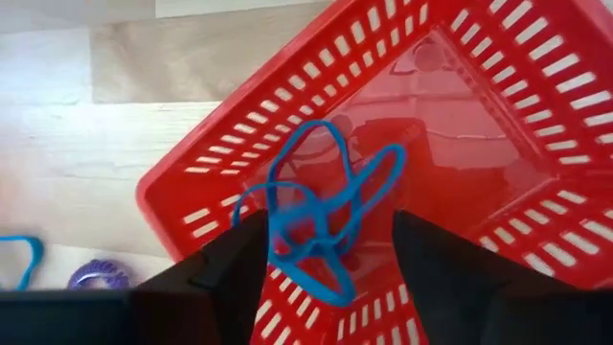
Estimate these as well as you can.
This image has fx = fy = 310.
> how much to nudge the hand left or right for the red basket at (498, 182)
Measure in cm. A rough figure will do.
7 centimeters right
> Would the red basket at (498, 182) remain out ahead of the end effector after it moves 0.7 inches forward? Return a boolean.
true
